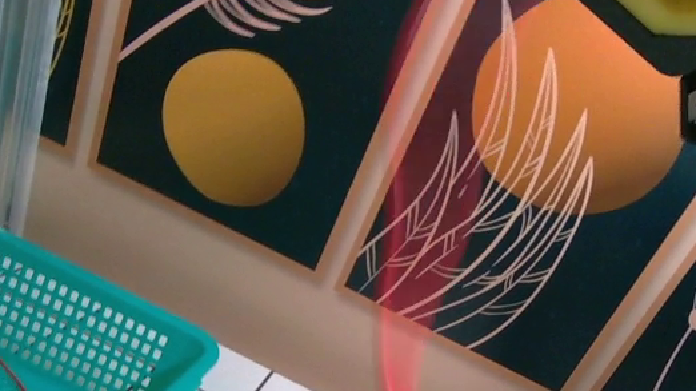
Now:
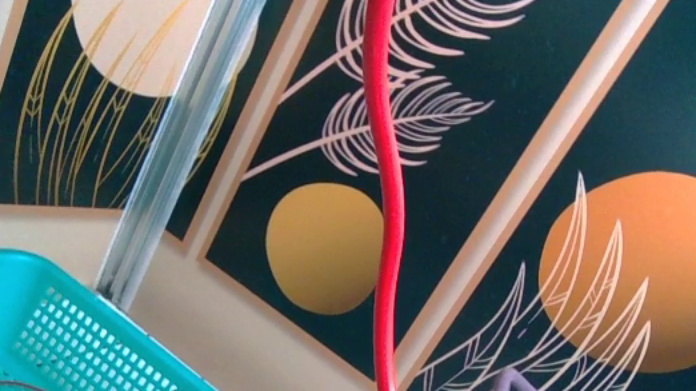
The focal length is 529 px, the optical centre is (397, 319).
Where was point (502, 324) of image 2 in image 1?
[440, 186]
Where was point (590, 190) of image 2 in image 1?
[517, 17]
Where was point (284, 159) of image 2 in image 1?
[164, 26]
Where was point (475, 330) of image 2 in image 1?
[412, 196]
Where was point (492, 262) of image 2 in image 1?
[421, 117]
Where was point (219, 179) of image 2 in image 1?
[91, 63]
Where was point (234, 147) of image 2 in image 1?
[99, 19]
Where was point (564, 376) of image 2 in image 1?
[511, 231]
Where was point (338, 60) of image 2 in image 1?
out of view
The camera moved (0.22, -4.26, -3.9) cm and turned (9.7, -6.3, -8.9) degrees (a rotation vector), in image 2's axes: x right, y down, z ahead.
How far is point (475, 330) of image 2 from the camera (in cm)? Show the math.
Same point in image 1: (412, 196)
Lens distortion: small
Without the rotation = (412, 196) rotated by (-9.7, 6.3, 8.9) degrees = (481, 295)
Parallax in y = 295 − 330 = -35 px
Pixels from centre = 295 − 319 = -24 px
Depth = (focal length × move down − pixels from centre × move ahead) / parallax = (529 × (-4.26) − (-24) × (-3.9)) / (-35) = (-2253.54 − 93.6) / (-35) = -2347.14 / (-35) = 67.1 cm
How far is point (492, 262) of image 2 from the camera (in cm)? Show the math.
Same point in image 1: (421, 117)
Lens distortion: small
Without the rotation = (421, 117) rotated by (-9.7, 6.3, 8.9) degrees = (500, 222)
Parallax in y = 222 − 262 = -40 px
Pixels from centre = 222 − 319 = -97 px
Depth = (focal length × move down − pixels from centre × move ahead) / parallax = (529 × (-4.26) − (-97) × (-3.9)) / (-40) = (-2253.54 − 378.3) / (-40) = -2631.84 / (-40) = 65.8 cm
